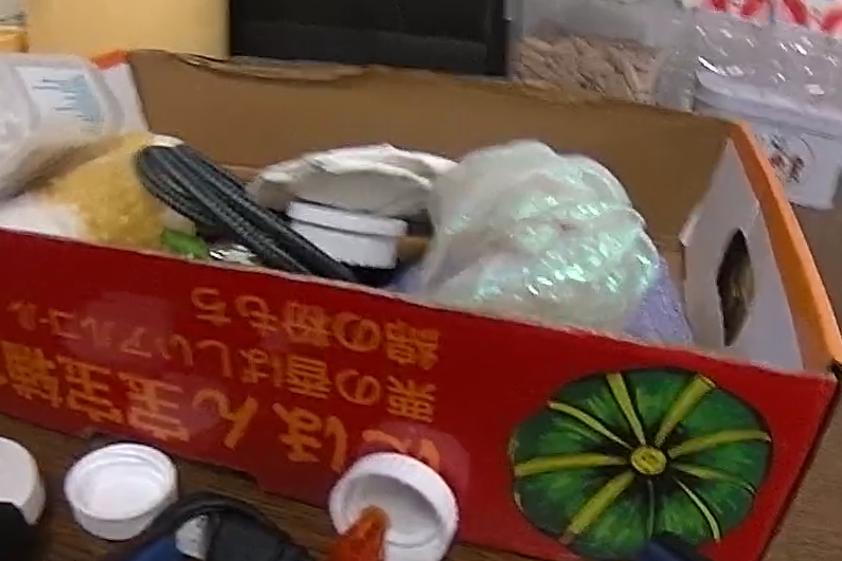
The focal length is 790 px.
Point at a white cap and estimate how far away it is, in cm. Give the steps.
Position in the image: (419, 505)
Opposite edges: (346, 472), (449, 547)
Span in the image = sqrt((449 - 346)**2 + (547 - 472)**2) = 127 px
True span ~ 3.0 cm
Depth = focal length * true span / span in the image = 790 * 3.0 / 127 = 18.7 cm
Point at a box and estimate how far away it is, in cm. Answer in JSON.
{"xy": [572, 442], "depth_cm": 17.2}
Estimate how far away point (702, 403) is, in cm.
15.7
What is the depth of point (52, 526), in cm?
19.4
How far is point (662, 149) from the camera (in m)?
0.348
